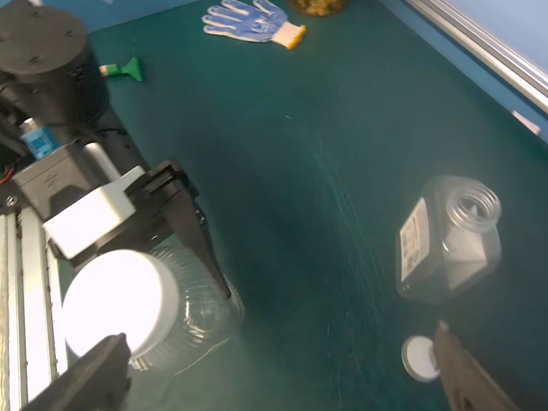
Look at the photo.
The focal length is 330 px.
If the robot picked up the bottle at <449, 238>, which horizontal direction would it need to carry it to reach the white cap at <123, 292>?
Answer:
left
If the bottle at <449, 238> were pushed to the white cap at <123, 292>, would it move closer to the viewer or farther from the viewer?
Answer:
closer
